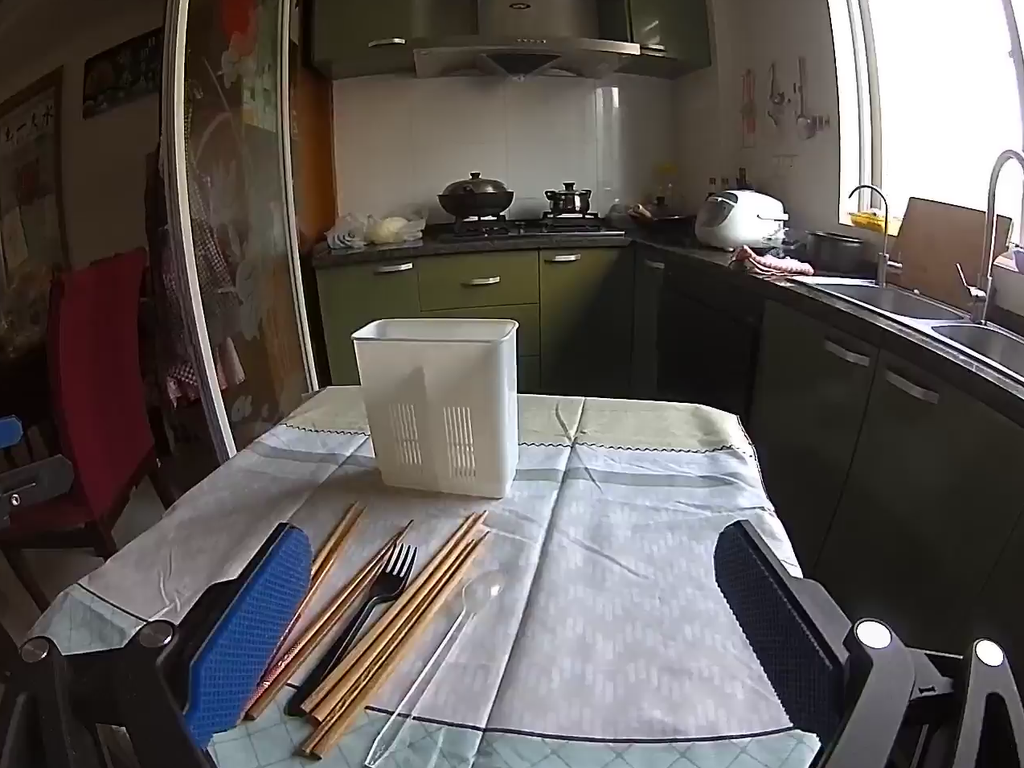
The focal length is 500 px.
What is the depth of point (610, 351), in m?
2.065
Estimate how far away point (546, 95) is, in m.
2.089
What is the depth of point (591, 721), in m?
0.242
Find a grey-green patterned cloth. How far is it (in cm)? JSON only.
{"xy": [601, 743], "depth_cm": 22.8}
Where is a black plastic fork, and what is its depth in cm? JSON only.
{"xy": [387, 584], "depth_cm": 35.6}
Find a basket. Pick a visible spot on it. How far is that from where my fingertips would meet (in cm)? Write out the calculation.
Where the fingertips would meet: pixel (510, 531), depth: about 12.9 cm
Basket: pixel (440, 402), depth: about 42.9 cm
Forward = object depth - fingertip depth = 42.9 - 12.9 = 30.0 cm
Right of the fingertips: about -5.8 cm
Down from the fingertips: about -3.0 cm
Total distance = sqrt(forward^2 + right^2 + down^2) = sqrt(30.0^2 + (-5.8)^2 + (-3.0)^2) = 30.7 cm
